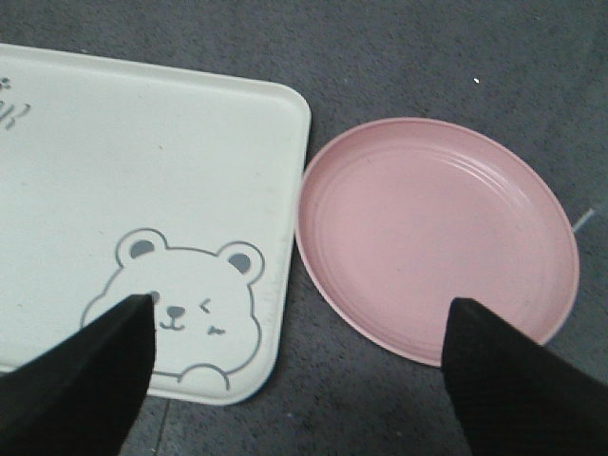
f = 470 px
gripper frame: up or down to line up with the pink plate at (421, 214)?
Down.
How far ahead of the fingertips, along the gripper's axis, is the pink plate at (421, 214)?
24.0 cm.
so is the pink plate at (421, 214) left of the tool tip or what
No.
